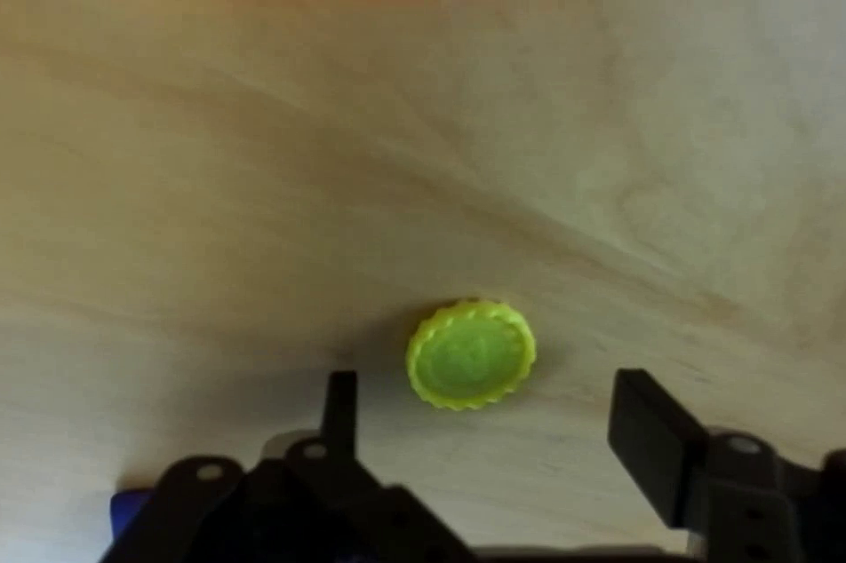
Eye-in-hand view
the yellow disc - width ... 0.031m.
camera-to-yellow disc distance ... 0.159m.
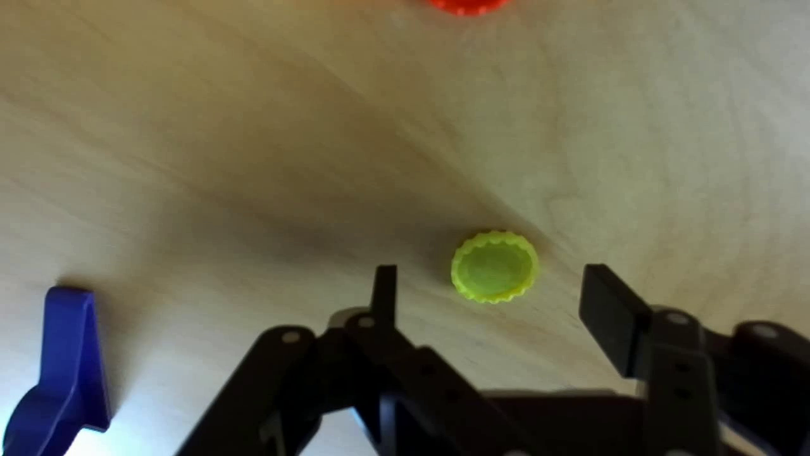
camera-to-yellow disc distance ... 0.168m.
